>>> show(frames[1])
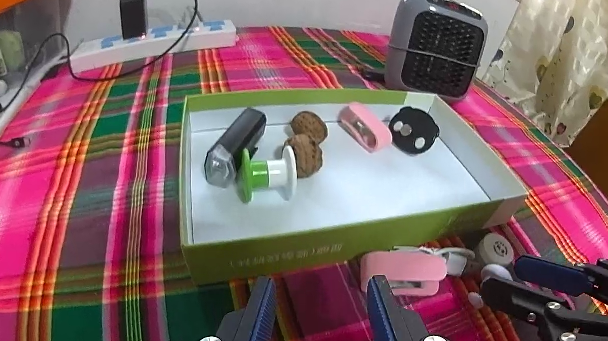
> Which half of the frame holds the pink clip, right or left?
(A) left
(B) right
(B)
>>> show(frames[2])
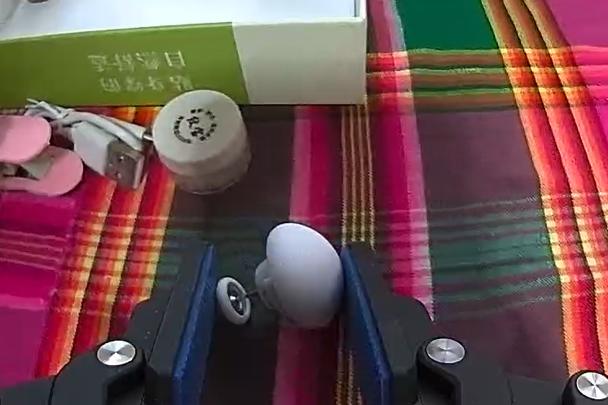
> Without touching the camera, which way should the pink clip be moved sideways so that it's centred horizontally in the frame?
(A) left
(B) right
(B)
